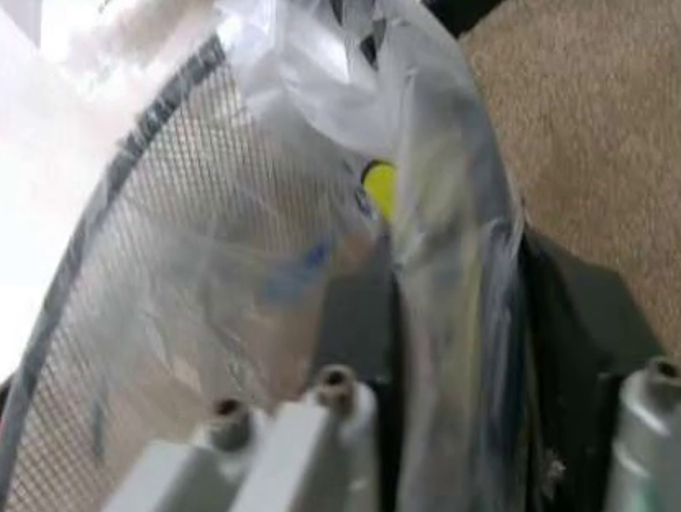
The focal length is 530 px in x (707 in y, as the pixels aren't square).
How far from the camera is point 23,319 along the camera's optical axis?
0.75m

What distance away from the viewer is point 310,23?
0.528ft

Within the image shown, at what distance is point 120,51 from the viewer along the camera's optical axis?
43.0cm

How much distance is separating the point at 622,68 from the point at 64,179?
544 mm

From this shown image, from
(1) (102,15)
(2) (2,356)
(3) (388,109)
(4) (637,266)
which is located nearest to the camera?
(3) (388,109)

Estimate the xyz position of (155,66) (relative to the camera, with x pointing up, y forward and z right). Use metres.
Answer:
(0.116, 0.455, -0.148)

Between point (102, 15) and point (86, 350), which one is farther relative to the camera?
point (102, 15)

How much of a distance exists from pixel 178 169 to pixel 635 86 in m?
0.33

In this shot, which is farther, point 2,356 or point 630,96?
point 2,356

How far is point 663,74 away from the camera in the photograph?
35.8 centimetres

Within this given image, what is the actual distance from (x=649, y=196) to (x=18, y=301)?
2.390 feet

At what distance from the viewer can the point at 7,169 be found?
0.58m

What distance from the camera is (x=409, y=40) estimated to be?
0.435ft

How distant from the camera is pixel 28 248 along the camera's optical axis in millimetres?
660

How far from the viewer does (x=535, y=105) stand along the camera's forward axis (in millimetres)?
424

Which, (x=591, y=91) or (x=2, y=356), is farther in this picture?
(x=2, y=356)

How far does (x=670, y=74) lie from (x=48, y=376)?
393 millimetres

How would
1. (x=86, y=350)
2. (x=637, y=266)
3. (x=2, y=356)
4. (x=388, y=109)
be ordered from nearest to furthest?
(x=388, y=109), (x=86, y=350), (x=637, y=266), (x=2, y=356)

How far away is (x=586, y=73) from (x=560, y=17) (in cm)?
5.2

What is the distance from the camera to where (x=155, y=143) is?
0.21 metres

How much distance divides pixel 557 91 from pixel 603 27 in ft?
0.17

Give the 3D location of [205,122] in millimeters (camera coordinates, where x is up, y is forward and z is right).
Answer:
(37, 203, -48)

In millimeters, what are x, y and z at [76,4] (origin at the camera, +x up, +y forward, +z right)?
(135, 404, -186)
